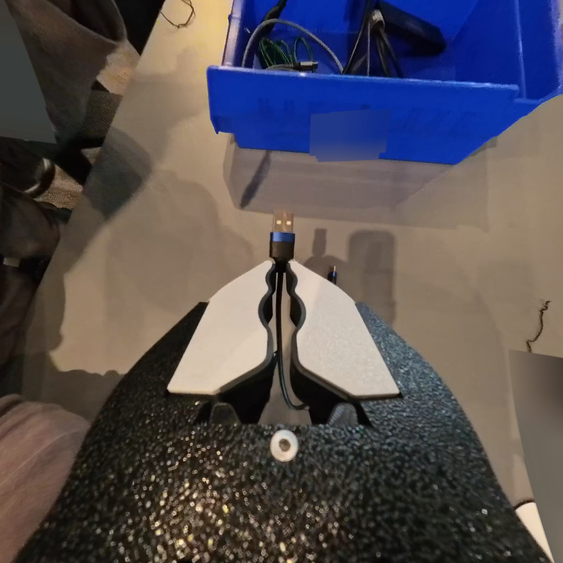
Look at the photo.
[request] camera to the surface at (69, 284) distance pls
[reply] Approximately 10 inches.
[request] Compute the depth of the surface at (102, 257) in camera coordinates.
[reply] Approximately 11 inches.
[request] Need depth of the surface at (290, 198) from the camera.
[reply] Approximately 11 inches.
[request] How far into the scene is the surface at (252, 108), counting from the camera?
[reply] Approximately 9 inches.
